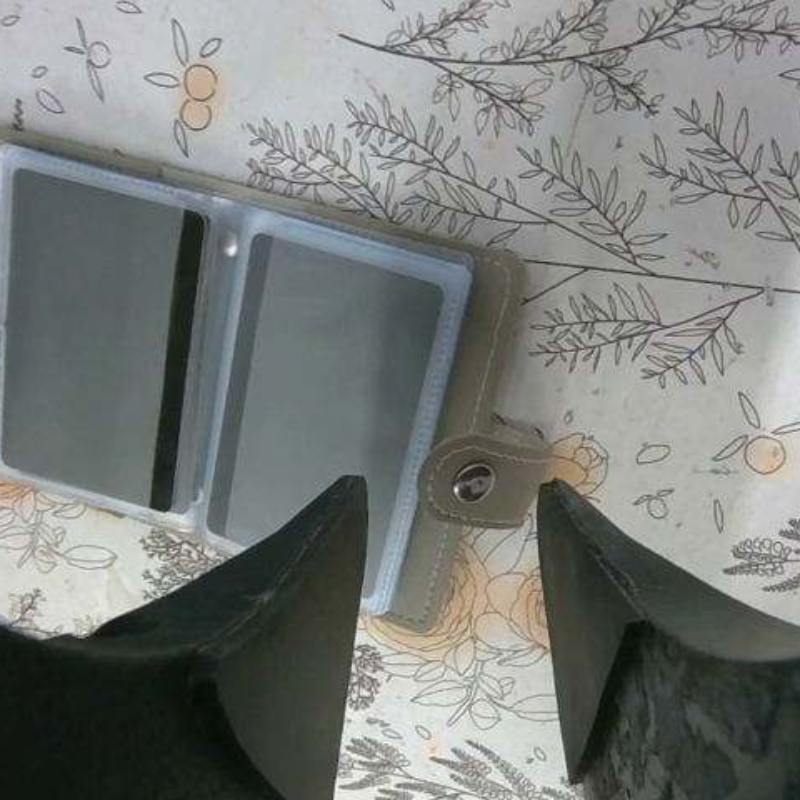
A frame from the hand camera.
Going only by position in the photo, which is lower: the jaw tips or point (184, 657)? Point (184, 657)
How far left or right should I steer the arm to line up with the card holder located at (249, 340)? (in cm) 5.2 cm to the left
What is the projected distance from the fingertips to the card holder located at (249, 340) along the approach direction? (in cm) Around 5.1 cm
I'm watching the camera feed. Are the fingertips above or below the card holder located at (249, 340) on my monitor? Below
